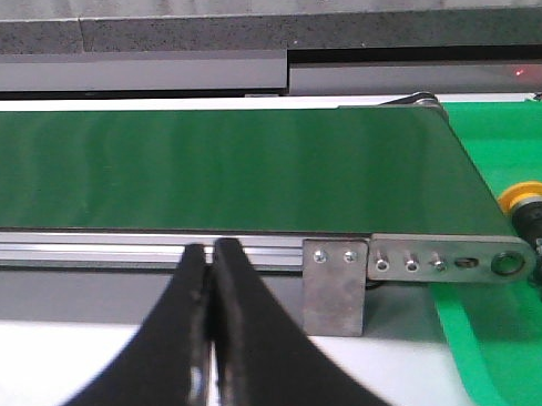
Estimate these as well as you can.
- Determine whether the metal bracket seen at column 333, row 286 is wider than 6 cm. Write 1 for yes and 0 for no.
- 0
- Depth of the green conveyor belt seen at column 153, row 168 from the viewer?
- ~35.5 cm.
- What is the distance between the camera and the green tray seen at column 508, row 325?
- ~31.1 cm.
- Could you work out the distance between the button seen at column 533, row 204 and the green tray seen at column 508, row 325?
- ~8.6 cm.
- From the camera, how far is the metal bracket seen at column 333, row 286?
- ~29.8 cm.
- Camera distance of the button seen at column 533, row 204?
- ~35.5 cm.
